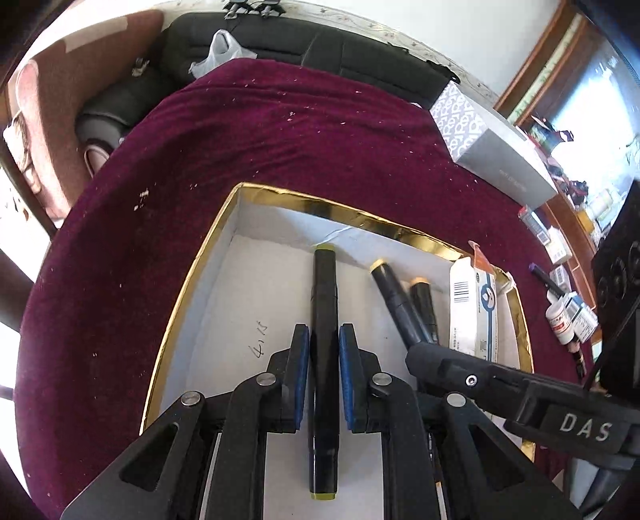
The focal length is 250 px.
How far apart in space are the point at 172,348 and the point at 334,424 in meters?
0.077

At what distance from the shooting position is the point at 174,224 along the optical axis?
14.0 cm

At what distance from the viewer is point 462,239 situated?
236 mm

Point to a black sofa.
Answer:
(280, 44)

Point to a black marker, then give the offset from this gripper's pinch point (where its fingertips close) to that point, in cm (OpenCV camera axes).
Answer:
(324, 304), offset (0.2, -1.7, -0.1)

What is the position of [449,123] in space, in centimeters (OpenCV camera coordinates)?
(24.1, -27.8, 35.3)

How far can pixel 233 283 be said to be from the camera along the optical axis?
0.430 ft

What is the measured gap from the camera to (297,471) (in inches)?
3.54

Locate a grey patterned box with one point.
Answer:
(492, 148)

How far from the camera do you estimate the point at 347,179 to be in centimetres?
21.8

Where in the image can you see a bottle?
(568, 316)

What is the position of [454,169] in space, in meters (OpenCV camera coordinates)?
(0.220, -0.168, 0.335)

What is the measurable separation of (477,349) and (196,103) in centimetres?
34.7

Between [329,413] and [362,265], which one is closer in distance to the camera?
[329,413]

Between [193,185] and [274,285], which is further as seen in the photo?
[193,185]

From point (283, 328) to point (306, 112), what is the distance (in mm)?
271

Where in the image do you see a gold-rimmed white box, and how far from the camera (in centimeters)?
(224, 216), 11.7 centimeters

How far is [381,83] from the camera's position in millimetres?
1004

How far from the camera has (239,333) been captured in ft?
0.392

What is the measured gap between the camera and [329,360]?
0.365 ft

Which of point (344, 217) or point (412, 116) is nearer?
point (344, 217)

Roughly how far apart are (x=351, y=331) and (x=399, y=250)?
7.1 centimetres
